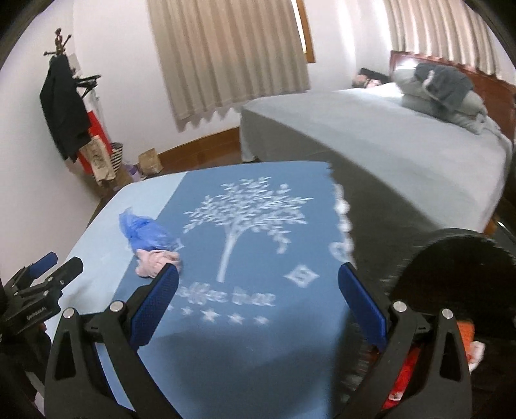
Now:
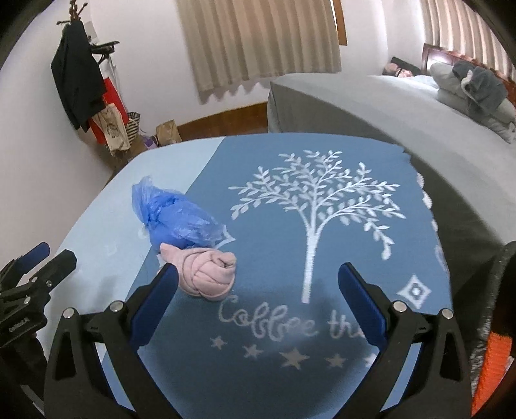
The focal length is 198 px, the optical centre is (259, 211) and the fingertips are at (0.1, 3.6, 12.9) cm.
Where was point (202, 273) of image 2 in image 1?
[159, 263]
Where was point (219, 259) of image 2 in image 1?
[169, 255]
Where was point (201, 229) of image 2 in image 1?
[161, 240]
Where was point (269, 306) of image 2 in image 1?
[198, 284]
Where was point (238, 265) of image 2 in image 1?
[183, 260]
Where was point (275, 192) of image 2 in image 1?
[213, 214]
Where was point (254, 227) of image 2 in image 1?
[195, 237]
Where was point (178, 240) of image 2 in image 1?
[148, 247]
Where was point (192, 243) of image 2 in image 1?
[156, 248]
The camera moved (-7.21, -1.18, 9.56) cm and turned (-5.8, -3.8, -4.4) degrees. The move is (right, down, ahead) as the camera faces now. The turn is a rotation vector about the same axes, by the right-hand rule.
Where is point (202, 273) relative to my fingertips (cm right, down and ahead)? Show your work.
In image 1: (159, 263)
Lens distortion: too large to triangulate
Depth ~ 13.4 cm
Right of the camera ~ -4.1 cm
Down from the camera ~ 4.5 cm
From the fingertips = (right, down, depth) - fingertips = (-4.1, 4.5, 13.4) - (0.1, 3.6, 12.9) = (-4.2, 0.9, 0.5) cm
Is that point where the fingertips would close? maybe
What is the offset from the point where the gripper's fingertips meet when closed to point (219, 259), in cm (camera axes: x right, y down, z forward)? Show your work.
In image 1: (169, 255)
Lens distortion: too large to triangulate
Depth ~ 14.3 cm
Right of the camera ~ -3.0 cm
Down from the camera ~ 3.6 cm
From the fingertips = (right, down, depth) - fingertips = (-3.0, 3.6, 14.3) - (0.1, 3.6, 12.9) = (-3.1, 0.0, 1.4) cm
Is that point where the fingertips would close? maybe
